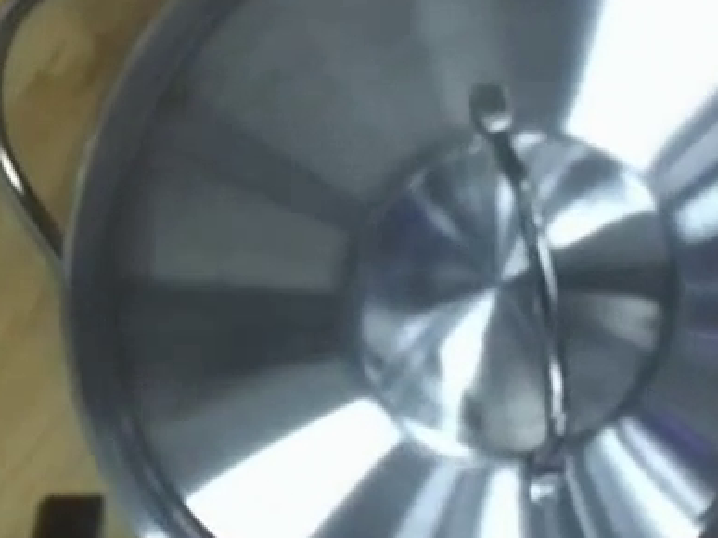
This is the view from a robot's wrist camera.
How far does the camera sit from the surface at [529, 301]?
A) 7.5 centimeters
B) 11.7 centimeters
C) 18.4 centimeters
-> C
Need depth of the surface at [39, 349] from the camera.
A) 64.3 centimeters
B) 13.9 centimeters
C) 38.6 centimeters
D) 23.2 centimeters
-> D
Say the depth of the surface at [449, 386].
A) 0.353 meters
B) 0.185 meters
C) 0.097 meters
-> B
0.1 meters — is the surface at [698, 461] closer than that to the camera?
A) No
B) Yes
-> A
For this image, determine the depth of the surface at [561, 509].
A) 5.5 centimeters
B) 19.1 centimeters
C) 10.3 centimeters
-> B
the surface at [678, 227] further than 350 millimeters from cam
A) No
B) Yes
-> A
